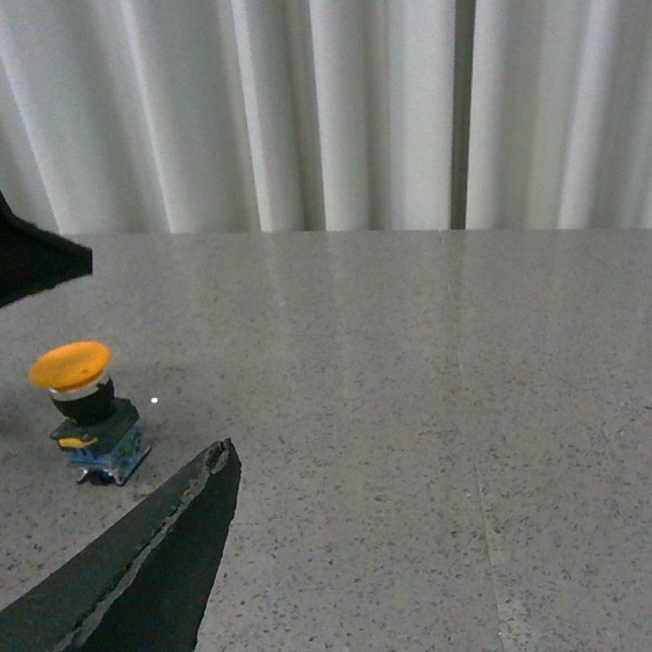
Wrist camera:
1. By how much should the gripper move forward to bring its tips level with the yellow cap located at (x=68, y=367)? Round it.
0.16 m ahead.
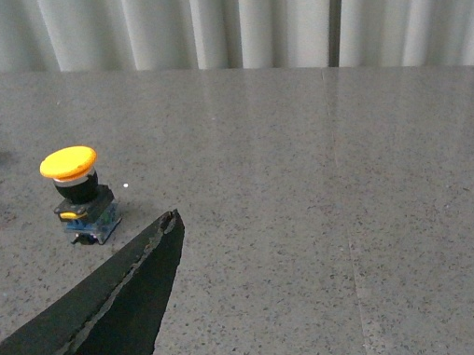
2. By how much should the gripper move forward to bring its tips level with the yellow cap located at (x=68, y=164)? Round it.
0.15 m ahead.
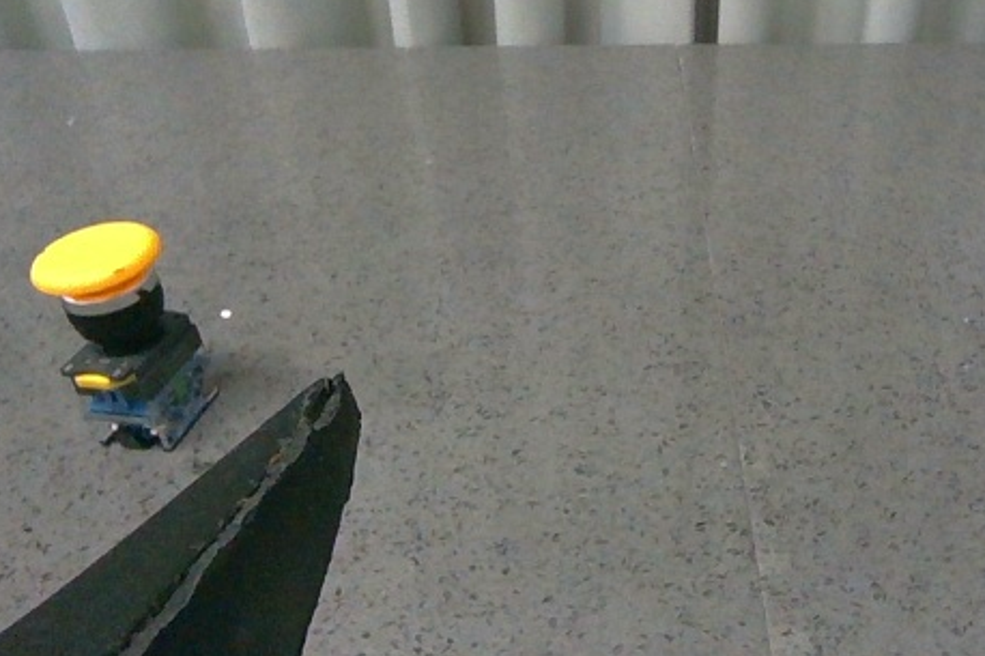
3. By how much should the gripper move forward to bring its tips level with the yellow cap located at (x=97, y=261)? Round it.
0.16 m ahead.
